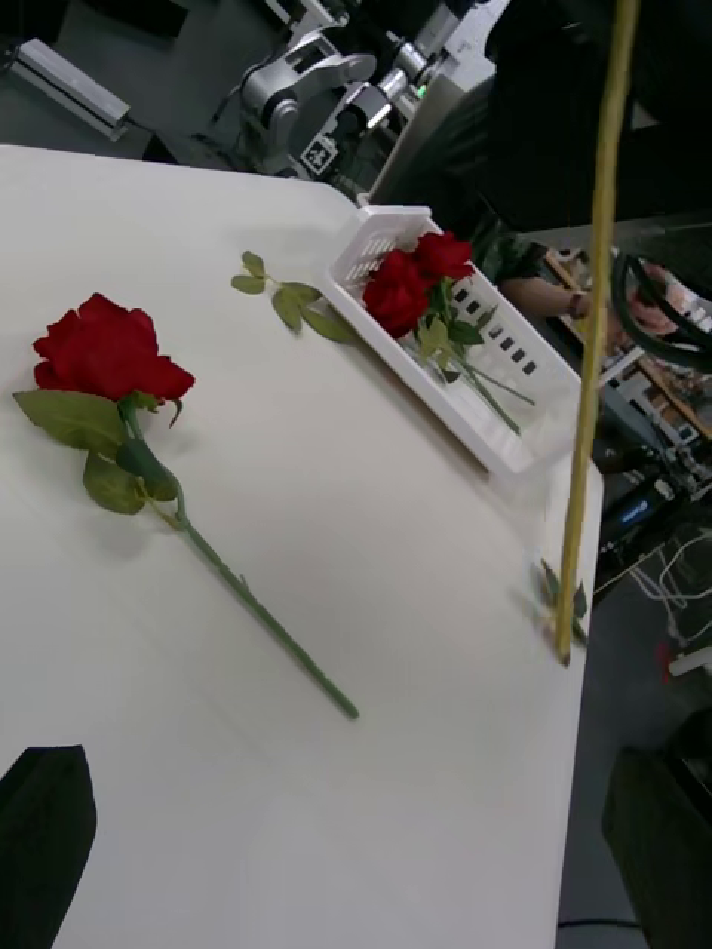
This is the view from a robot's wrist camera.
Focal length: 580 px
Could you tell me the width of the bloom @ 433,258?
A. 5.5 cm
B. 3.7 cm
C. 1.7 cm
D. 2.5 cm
A. 5.5 cm
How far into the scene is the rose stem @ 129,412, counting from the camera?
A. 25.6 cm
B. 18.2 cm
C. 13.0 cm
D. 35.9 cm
D. 35.9 cm
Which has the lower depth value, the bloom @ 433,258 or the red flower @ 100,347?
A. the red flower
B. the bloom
A. the red flower
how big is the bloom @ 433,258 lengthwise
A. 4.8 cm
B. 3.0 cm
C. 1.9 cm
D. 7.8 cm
D. 7.8 cm
